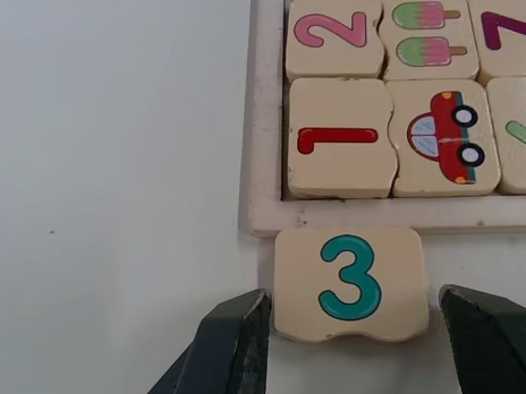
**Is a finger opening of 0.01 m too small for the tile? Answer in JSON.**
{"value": true}

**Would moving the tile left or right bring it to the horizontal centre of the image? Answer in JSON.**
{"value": "left"}

